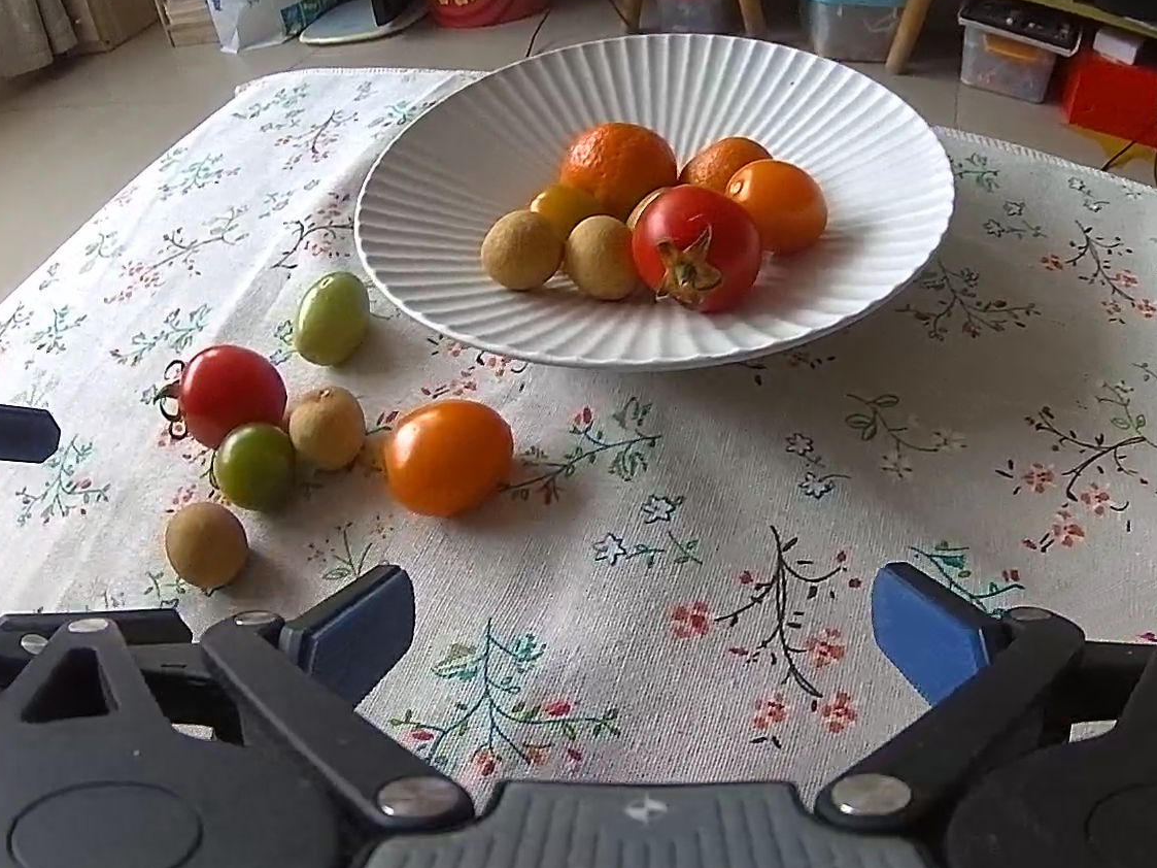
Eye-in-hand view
Which would be the incorrect pick if the instruction was 'take the one on the left in this view', the orange tomato at pixel (449, 458) or the red tomato at pixel (696, 246)?
The red tomato
If a cover slid in from the right edge of the image, would the orange tomato at pixel (449, 458) be hidden before or after the red tomato at pixel (696, 246)?
After
